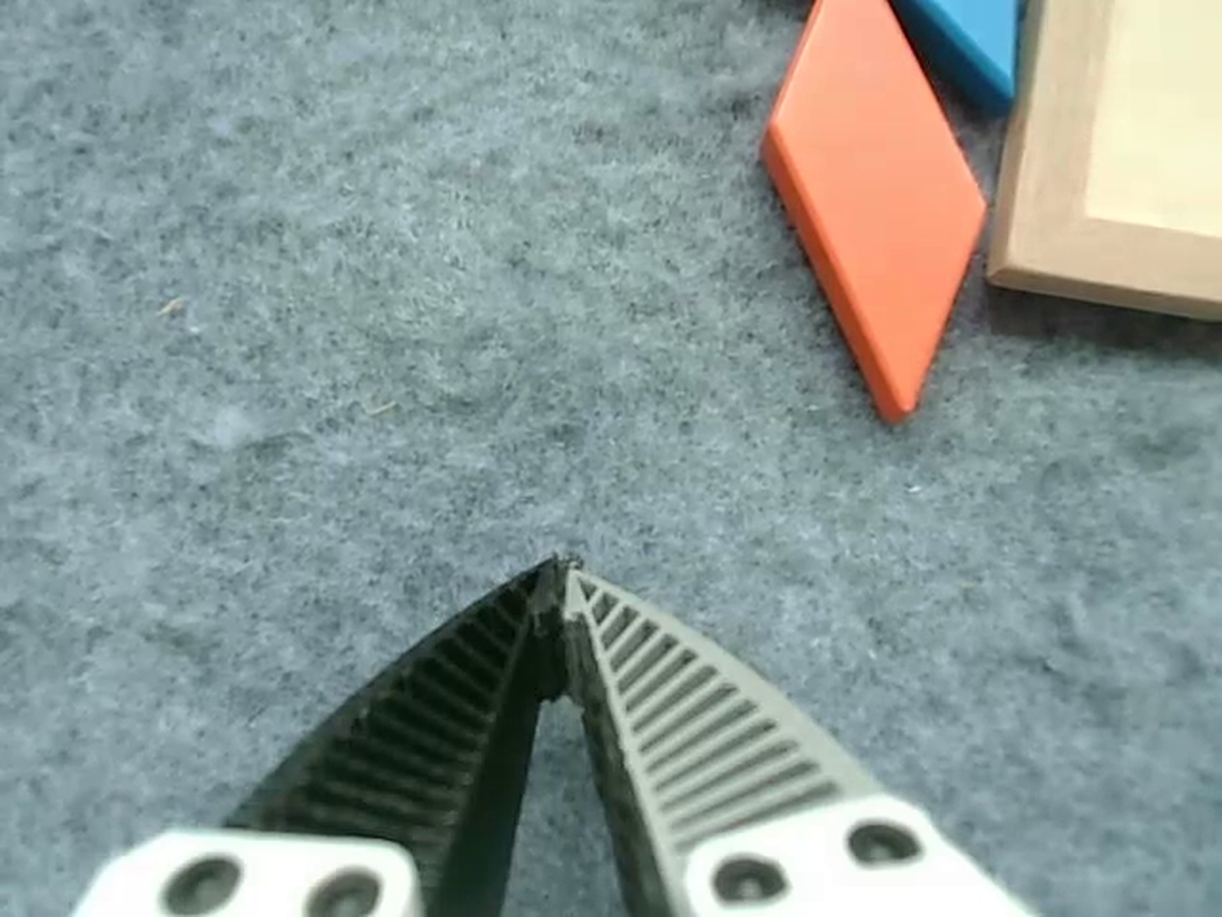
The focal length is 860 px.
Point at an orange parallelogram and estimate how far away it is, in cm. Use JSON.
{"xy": [877, 191], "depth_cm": 12.7}
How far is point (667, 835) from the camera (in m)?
0.08
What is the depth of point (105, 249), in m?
0.14
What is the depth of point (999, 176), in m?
0.13
